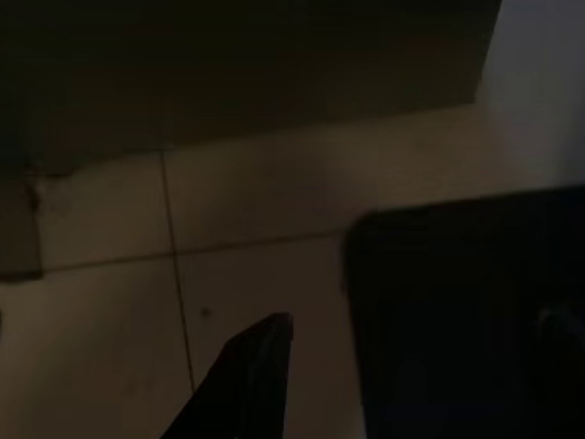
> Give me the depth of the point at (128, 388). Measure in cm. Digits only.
70.8
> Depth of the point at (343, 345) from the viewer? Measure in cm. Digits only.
65.3
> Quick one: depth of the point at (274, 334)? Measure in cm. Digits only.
9.8
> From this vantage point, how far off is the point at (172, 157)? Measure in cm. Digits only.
69.6
